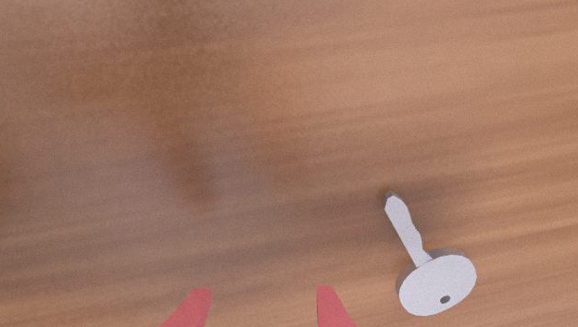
**Question:** What's the depth to the key located at (427, 270)? I need it in cm.
**Answer:** 13.7 cm

**Question:** Tell me the distance from the camera to the spot at (43, 287). I need it in cm.
**Answer:** 11.9 cm

**Question:** Is the camera more than 30 cm away from the spot at (429, 252)?
**Answer:** no

**Question:** How far away from the viewer does the spot at (352, 305) sit? I need it in cm.
**Answer:** 14.5 cm

**Question:** Please report the distance between the lens and the spot at (526, 235). I need it in cm.
**Answer:** 14.2 cm

**Question:** depth of the spot at (31, 284)
I need it in cm.
**Answer:** 11.8 cm

**Question:** What's the depth of the spot at (483, 130) in this frame? I need it in cm.
**Answer:** 11.7 cm

**Question:** I want to know how far the spot at (352, 305) is from the key located at (427, 270). I need it in cm.
**Answer:** 2.8 cm

